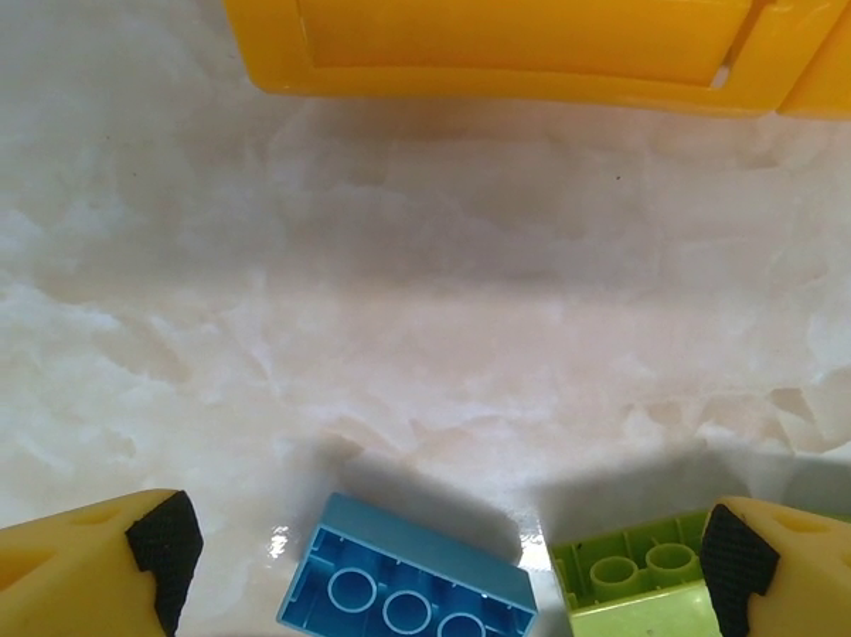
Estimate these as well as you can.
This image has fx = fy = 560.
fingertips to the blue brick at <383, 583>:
18 millimeters left / 62 millimeters down / 37 millimeters forward
